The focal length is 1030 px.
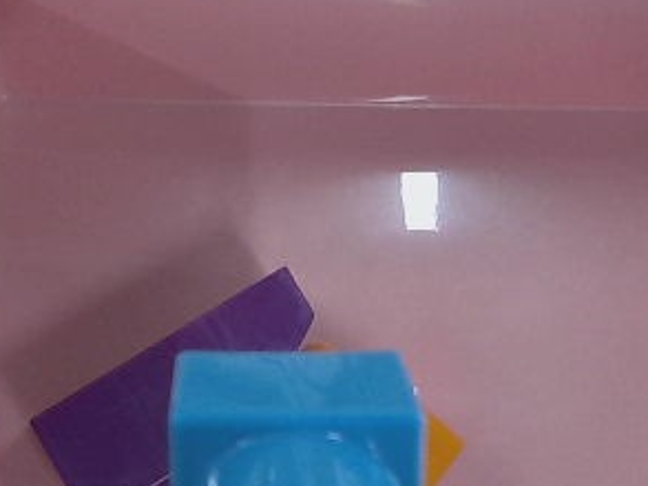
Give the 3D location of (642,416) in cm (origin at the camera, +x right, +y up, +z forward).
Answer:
(11.6, -6.3, 39.4)

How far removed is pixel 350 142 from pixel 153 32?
0.100m

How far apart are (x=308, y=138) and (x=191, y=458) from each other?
24.6 centimetres

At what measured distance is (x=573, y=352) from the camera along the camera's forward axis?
1.284 ft

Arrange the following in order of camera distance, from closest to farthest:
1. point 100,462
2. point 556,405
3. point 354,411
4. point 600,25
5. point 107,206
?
point 354,411 → point 100,462 → point 600,25 → point 107,206 → point 556,405

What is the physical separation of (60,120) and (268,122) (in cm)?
7.6

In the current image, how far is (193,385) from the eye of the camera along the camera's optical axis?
151 mm

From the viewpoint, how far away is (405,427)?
0.146 m

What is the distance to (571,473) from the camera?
0.383m

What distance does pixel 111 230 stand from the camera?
356mm

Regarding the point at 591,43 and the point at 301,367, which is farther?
the point at 591,43

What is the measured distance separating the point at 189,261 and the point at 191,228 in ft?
0.039

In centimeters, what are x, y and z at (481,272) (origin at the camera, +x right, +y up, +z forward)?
(5.7, -1.1, 38.8)

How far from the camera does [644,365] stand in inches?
15.65

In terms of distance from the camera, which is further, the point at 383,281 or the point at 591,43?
the point at 383,281

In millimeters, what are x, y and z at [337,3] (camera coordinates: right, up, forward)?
(4, 70, 301)

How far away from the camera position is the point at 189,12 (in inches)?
11.79

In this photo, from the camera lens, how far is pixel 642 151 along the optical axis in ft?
1.357

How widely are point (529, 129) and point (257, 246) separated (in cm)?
11.7

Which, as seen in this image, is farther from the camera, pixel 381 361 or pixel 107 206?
pixel 107 206

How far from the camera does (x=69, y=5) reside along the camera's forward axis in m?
0.289

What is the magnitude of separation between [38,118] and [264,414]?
24.1cm

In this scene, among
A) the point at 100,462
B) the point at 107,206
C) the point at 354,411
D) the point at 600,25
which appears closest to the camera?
the point at 354,411
